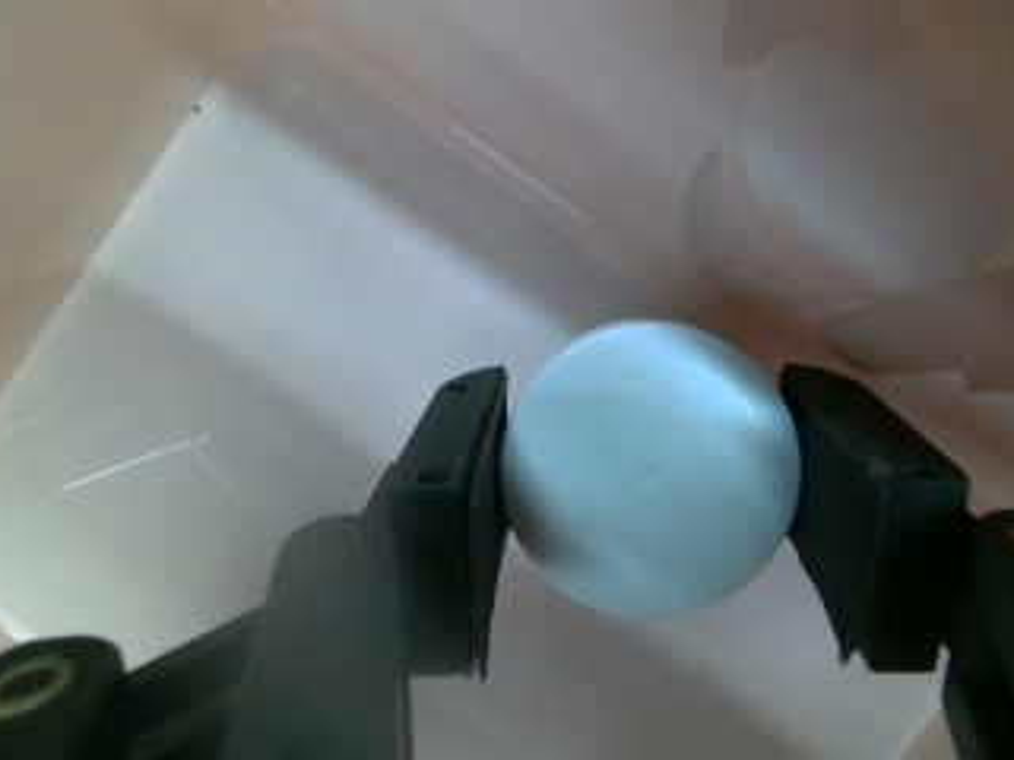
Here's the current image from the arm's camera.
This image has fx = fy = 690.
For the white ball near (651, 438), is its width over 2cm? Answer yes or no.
Yes
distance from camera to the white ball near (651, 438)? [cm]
Approx. 8.4cm
